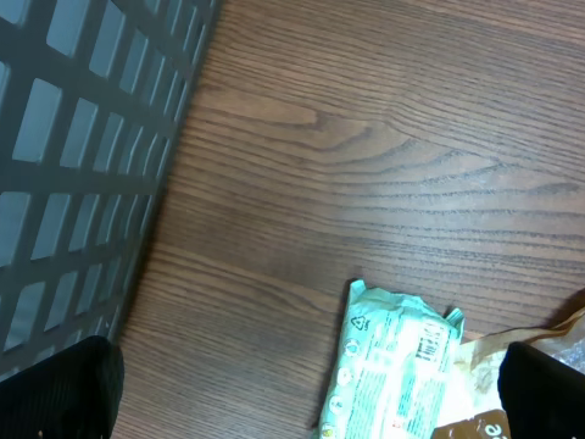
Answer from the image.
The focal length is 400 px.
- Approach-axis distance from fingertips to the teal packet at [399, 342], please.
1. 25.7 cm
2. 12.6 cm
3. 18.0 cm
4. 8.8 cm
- 2.
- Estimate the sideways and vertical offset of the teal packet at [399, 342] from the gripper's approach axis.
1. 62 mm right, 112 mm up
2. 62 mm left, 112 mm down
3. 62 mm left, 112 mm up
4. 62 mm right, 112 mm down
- 4.
